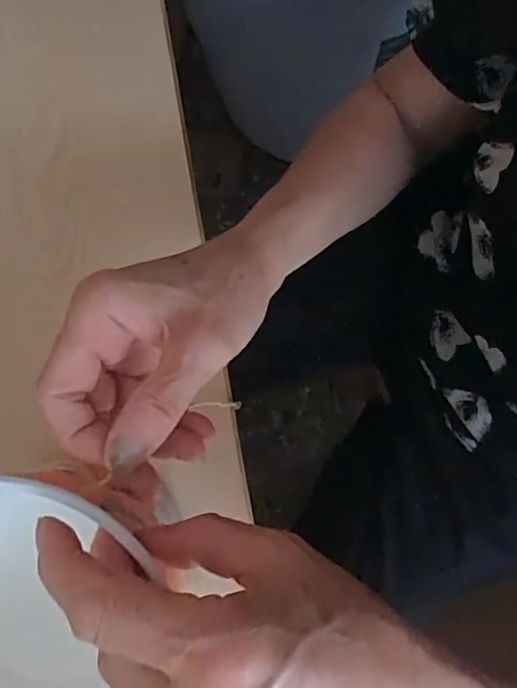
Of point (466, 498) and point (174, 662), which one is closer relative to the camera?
point (174, 662)

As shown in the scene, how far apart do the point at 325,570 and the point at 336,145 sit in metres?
0.260

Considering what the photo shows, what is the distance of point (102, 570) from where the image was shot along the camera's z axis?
8.12 inches

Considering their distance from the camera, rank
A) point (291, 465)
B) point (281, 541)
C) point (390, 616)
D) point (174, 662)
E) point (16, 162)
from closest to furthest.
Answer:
point (174, 662)
point (390, 616)
point (281, 541)
point (16, 162)
point (291, 465)

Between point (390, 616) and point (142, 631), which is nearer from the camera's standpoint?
point (142, 631)

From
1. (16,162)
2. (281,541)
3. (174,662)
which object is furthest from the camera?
(16,162)

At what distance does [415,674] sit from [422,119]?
0.323 m

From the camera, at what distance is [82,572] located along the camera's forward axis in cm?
20.4

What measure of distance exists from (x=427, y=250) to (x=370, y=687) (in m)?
0.323

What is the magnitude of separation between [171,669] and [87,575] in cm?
4.2

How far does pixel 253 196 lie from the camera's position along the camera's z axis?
1.160 meters

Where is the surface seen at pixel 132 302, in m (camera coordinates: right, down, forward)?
(-0.054, -0.020, 0.242)

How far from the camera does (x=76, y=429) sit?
24.6 cm

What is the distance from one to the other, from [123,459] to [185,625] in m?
0.072

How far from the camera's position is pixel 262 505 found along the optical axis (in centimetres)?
107.9

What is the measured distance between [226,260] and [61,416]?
9.7cm

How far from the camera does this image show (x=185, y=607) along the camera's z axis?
0.644 ft

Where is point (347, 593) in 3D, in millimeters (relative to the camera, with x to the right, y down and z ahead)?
(35, 91, 215)

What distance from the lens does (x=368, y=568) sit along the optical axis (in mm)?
567

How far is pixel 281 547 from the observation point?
0.765 ft

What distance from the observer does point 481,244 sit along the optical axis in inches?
13.14

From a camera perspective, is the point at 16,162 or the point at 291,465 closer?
the point at 16,162

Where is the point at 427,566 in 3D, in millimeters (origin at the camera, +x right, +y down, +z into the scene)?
(171, 215, 555)
